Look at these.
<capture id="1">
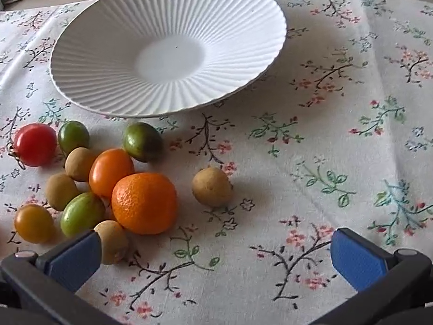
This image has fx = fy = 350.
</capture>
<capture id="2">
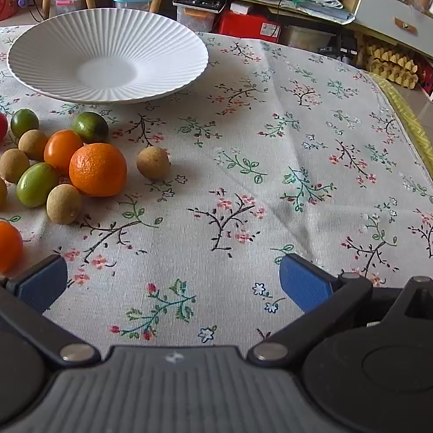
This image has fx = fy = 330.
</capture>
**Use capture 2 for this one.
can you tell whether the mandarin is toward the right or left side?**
left

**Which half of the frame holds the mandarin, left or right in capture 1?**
left

